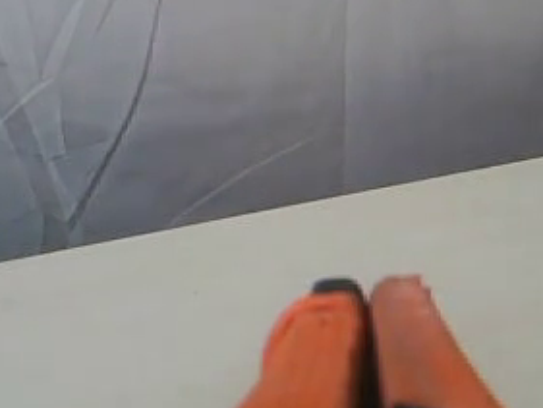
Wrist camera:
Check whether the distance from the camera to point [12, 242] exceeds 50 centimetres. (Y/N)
Y.

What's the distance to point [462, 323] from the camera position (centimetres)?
63.0 centimetres.

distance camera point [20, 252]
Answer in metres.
0.854 metres.

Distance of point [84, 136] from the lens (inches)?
31.5 inches.

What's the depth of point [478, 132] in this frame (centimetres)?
91.1 centimetres.

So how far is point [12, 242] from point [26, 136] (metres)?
0.108 metres.

